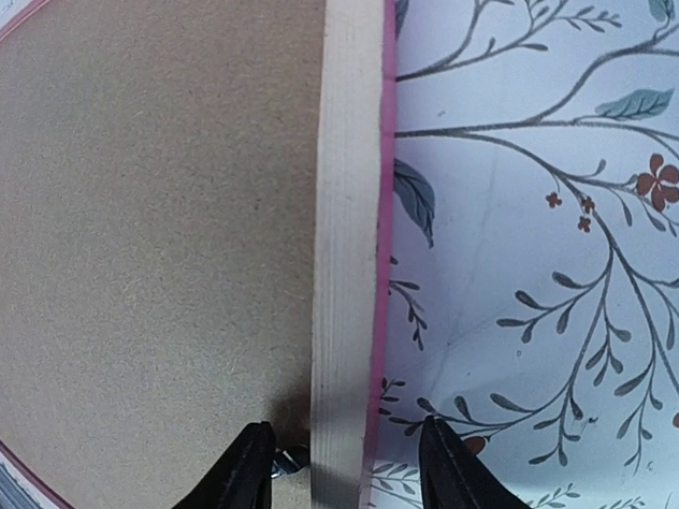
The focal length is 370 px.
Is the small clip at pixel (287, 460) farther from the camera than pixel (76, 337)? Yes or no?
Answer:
No.
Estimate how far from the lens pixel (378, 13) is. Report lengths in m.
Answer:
0.082 m.
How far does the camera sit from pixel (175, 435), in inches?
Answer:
4.5 in.
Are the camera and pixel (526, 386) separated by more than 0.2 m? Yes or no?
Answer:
No.
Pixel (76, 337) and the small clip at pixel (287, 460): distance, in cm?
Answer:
10.1 cm.
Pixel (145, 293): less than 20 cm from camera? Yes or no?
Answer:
Yes.
